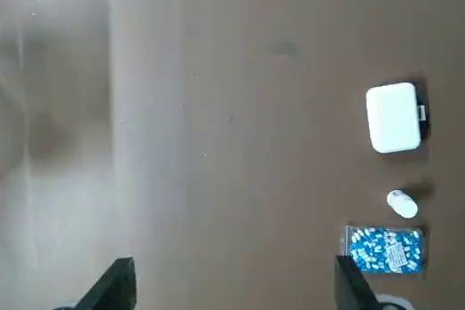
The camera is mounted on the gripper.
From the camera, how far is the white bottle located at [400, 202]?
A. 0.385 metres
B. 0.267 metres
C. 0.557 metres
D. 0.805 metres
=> C.
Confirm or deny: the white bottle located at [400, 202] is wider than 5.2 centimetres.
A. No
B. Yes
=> A.
